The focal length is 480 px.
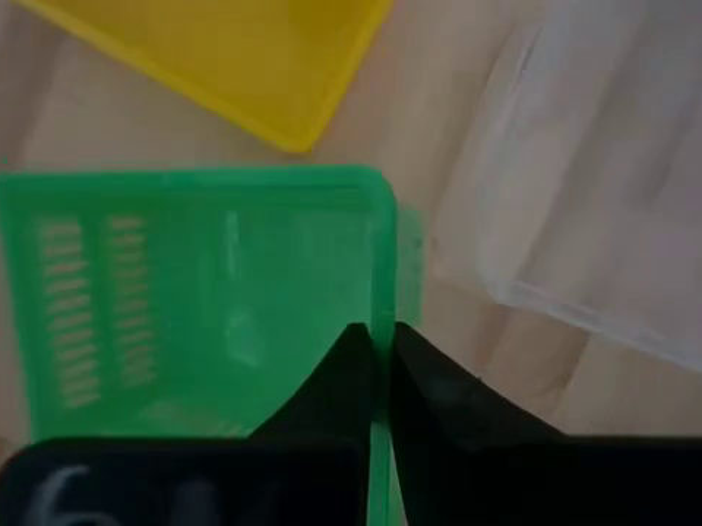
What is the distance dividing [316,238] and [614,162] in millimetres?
175

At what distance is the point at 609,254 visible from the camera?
0.253m

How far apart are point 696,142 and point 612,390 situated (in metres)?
0.139

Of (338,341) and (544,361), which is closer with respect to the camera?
(338,341)

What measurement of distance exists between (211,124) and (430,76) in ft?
0.361

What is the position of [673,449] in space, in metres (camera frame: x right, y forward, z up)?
(0.024, 0.036, -0.014)

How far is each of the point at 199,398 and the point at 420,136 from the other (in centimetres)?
15.9

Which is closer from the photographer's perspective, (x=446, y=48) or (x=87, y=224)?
(x=87, y=224)

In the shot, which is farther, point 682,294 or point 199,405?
point 682,294

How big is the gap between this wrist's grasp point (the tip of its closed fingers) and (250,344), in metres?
0.087

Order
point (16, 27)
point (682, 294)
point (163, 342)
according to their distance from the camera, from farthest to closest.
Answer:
point (682, 294), point (16, 27), point (163, 342)

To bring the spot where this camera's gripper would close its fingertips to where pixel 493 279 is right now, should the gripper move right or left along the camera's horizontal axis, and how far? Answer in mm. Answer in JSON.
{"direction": "right", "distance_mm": 67}

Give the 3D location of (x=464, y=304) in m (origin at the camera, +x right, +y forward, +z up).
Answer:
(0.059, 0.248, -0.022)

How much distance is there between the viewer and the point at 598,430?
262 millimetres

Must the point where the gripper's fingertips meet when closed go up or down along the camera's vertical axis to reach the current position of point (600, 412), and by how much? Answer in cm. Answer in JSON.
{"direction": "down", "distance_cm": 6.2}

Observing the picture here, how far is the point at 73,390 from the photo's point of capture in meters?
0.170

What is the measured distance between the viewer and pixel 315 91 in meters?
0.228

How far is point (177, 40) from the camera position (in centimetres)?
22.0

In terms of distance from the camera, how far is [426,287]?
0.803ft

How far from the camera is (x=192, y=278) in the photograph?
0.599ft

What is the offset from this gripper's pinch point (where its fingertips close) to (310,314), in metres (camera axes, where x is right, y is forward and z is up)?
(-0.022, 0.064, 0.001)

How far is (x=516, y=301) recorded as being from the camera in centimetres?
25.0

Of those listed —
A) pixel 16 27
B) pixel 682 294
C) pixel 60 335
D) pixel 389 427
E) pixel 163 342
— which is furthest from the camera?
pixel 682 294

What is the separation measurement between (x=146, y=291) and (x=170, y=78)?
0.270ft

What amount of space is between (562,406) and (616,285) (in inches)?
2.82

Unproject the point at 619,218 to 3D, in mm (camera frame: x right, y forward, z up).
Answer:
(141, 252, 23)

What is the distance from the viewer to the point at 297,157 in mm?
234
